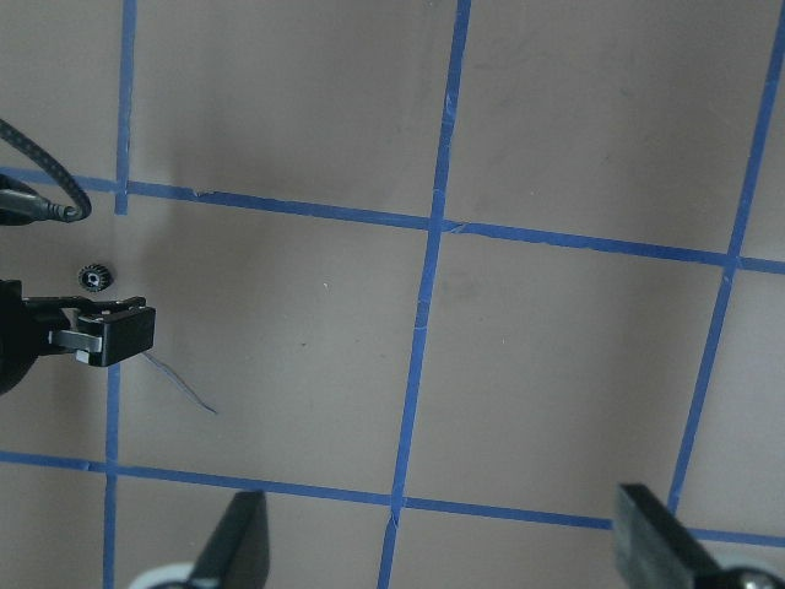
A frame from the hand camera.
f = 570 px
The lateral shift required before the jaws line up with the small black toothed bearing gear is 25cm left.
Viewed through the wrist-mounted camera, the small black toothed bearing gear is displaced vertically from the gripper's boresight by 4cm up.
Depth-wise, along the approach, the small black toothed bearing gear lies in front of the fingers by 30cm.
